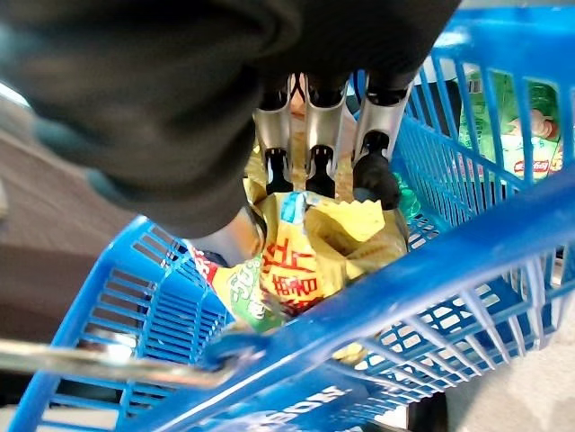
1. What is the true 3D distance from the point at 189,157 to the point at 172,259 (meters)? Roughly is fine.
0.33 meters
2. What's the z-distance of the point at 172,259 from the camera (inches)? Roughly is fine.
15 inches
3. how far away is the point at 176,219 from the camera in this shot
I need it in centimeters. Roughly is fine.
8 centimeters
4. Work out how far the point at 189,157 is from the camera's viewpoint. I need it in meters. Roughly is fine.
0.06 meters
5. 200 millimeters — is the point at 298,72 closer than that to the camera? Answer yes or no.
yes
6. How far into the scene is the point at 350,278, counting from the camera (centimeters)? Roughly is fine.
11 centimeters
